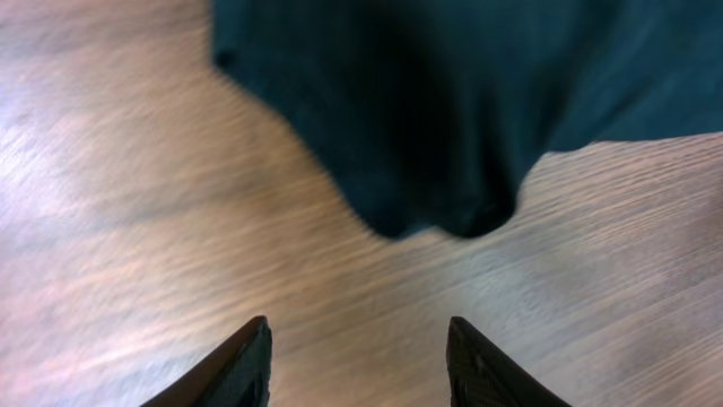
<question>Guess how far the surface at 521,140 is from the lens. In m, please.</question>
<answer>Its depth is about 0.156 metres.</answer>
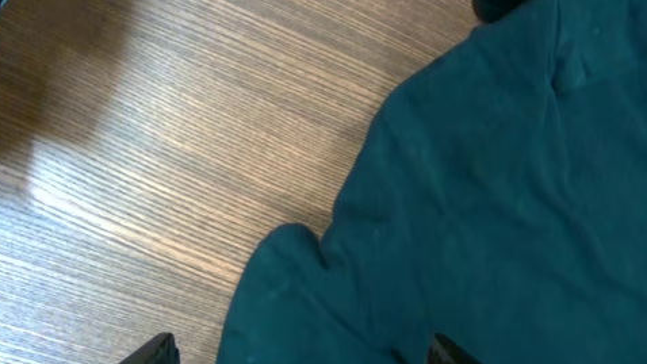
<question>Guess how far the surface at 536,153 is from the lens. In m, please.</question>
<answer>Its depth is about 0.266 metres.</answer>
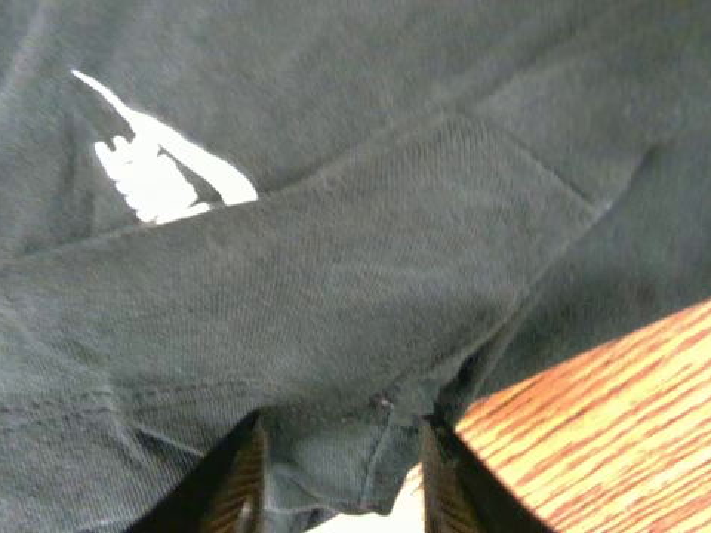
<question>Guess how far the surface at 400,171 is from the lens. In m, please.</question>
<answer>Its depth is about 0.096 metres.</answer>
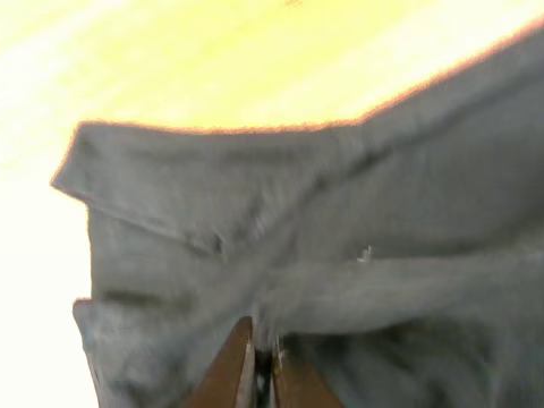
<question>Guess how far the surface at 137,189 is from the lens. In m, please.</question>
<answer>Its depth is about 0.184 metres.</answer>
